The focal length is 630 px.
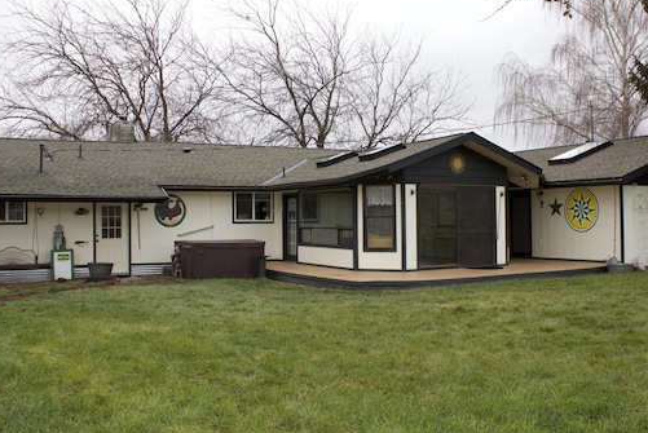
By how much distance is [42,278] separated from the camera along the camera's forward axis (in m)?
13.9

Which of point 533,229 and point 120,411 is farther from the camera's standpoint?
point 533,229

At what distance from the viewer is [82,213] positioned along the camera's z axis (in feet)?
47.5

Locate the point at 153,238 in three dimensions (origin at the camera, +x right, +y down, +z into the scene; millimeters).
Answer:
(-4143, 530, 15232)

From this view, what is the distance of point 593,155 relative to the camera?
15.9 metres

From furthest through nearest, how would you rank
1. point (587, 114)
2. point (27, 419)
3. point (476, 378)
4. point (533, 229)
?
point (587, 114), point (533, 229), point (476, 378), point (27, 419)

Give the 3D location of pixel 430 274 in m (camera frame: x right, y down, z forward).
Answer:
(2.10, 1.15, 12.54)

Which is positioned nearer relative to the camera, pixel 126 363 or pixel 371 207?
pixel 126 363

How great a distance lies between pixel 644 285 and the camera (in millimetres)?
10987

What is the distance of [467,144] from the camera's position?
1336 cm

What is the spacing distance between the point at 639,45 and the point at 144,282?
20.0 m

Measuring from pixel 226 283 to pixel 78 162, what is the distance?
5758 millimetres

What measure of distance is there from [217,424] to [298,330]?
3144mm

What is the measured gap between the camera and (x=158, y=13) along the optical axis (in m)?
26.3

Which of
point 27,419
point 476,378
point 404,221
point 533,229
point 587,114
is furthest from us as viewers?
point 587,114

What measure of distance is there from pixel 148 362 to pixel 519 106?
21.8 meters

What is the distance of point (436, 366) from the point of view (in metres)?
5.56

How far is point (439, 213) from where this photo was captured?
44.5 feet

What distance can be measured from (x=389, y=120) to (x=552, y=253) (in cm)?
1437

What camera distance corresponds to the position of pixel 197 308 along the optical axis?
924 cm

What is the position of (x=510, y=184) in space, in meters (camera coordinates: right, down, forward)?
(4.61, -0.80, 15.61)

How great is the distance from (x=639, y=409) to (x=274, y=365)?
9.48 ft

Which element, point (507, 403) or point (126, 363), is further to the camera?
point (126, 363)
